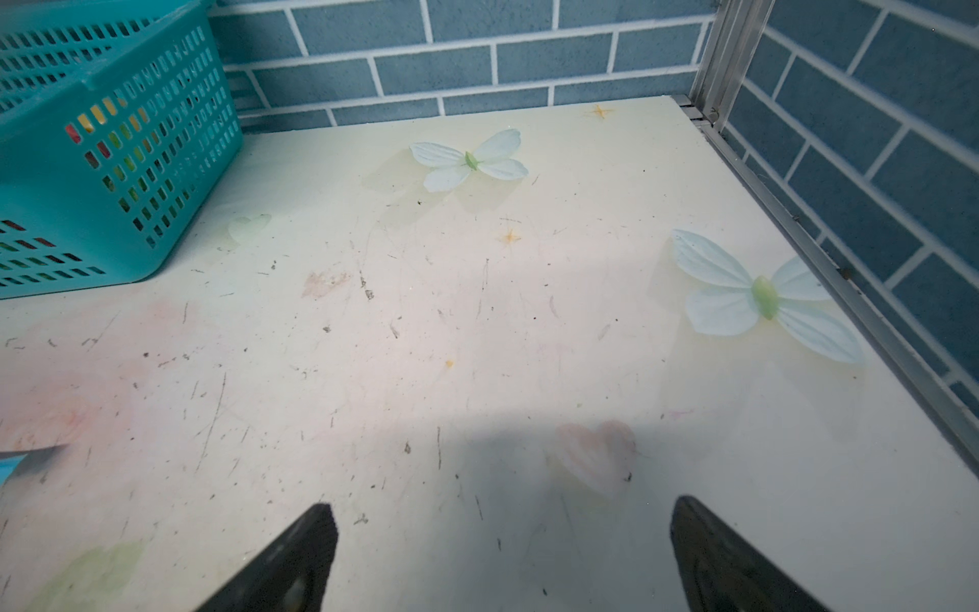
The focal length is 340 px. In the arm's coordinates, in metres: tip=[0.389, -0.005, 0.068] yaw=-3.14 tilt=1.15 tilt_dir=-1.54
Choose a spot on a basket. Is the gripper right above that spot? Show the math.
Basket: at (106, 158)
Where the gripper would land: (505, 552)
Offset right in the image ≈ -0.227 m
Offset up in the image ≈ 0.177 m
Image right, in the arm's axes = (cos(yaw), sin(yaw)) = (cos(-3.14), sin(-3.14)) = (-1.000, -0.002)
Image up, in the arm's axes = (-sin(yaw), cos(yaw)) = (0.002, -1.000)
Move = offset right * image right + offset up * image up = -0.227 * (-1.000, -0.002) + 0.177 * (0.002, -1.000) = (0.227, -0.177) m
Target = tip + move = (0.389, -0.005) + (0.227, -0.177) = (0.616, -0.182) m
Length of the move = sqrt(0.227^2 + (-0.177)^2) = 0.288 m
Lined up (within 0.02 m)? 0.288 >= 0.02, so no
